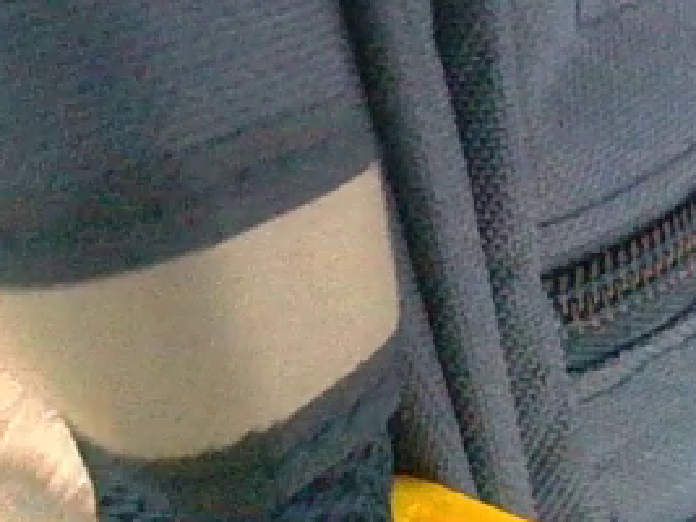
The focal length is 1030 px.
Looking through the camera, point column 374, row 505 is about 3 inches away.
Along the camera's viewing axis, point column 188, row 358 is 3 inches out.
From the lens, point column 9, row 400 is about 6 inches away.
